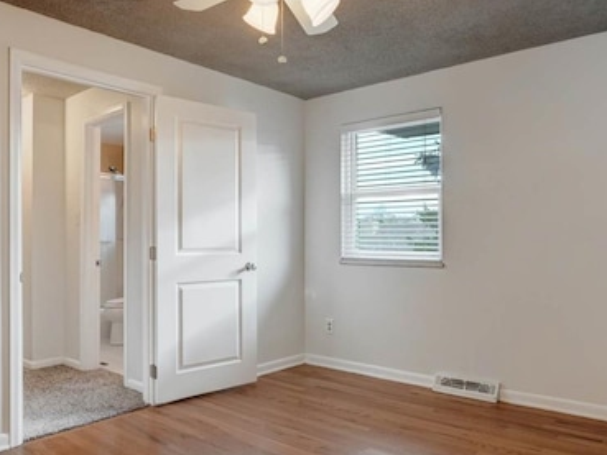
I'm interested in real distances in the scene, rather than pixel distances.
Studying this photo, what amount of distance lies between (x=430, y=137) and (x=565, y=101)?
0.98 metres

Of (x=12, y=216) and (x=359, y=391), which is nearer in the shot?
(x=12, y=216)

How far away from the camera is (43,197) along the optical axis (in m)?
4.66

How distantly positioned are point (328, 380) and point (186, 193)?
1838mm

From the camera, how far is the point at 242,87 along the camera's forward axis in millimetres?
4206

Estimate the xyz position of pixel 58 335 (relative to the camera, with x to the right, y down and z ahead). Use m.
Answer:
(-2.19, 0.98, 4.64)

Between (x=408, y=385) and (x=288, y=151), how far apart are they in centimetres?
223

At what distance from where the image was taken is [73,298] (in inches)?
181

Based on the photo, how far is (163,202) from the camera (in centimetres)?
353

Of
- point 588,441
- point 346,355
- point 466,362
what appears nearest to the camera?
point 588,441

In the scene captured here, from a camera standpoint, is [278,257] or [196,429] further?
[278,257]

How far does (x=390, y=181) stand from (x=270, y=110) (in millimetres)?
1207

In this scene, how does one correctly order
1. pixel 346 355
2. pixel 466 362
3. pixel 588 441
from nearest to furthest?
pixel 588 441, pixel 466 362, pixel 346 355

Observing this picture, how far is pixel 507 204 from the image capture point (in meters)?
3.50

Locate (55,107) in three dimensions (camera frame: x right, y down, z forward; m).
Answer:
(-2.22, -1.07, 4.73)

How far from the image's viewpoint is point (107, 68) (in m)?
3.31

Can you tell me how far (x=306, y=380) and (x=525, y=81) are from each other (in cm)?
274

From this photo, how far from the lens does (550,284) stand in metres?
3.29

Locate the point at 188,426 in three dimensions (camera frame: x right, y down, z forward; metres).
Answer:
(-0.69, 1.20, 3.07)

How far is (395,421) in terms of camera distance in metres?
3.12

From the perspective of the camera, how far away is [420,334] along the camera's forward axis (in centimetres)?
390

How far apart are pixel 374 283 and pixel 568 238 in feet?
5.01

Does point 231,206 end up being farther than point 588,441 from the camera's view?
Yes
